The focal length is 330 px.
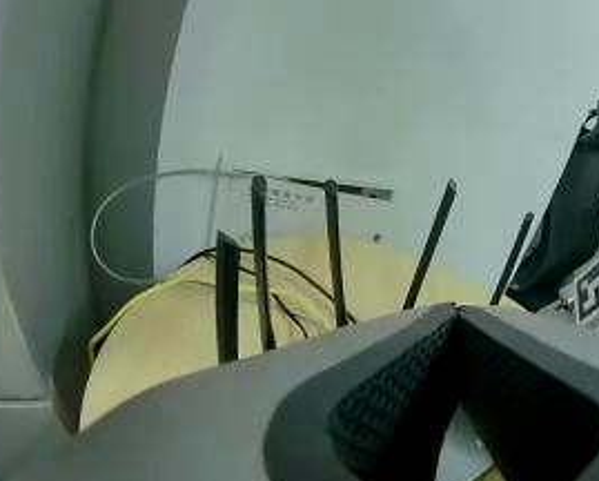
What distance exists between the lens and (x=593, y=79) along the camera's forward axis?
535mm

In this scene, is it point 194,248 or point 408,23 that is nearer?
point 408,23

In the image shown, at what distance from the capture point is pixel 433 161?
0.612 metres

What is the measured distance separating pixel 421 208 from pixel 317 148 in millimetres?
264

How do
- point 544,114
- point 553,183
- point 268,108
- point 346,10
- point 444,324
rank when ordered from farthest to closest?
point 553,183
point 544,114
point 268,108
point 346,10
point 444,324

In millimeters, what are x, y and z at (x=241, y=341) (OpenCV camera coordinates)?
(-67, 113, 418)

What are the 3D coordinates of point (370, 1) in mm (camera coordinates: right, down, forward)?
(79, -356, 424)

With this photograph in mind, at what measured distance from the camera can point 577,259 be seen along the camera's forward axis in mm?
962

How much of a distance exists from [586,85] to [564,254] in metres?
0.603

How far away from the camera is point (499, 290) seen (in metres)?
0.345

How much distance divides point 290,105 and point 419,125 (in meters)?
0.235

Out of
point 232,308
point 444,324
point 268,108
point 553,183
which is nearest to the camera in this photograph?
point 444,324

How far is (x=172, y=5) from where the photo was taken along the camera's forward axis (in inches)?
16.79

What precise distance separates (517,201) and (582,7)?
1.700 feet

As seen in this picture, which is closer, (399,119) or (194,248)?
(399,119)

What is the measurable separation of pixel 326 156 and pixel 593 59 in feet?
2.272

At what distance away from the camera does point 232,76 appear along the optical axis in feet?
1.586

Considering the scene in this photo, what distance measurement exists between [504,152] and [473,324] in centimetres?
69.4

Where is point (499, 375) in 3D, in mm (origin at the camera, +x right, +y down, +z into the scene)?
(48, 39, 80)

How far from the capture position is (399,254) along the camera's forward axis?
0.621 meters

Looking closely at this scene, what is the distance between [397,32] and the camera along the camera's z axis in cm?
45.5

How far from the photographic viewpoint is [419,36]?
0.462 meters

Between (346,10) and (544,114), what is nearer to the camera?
(346,10)
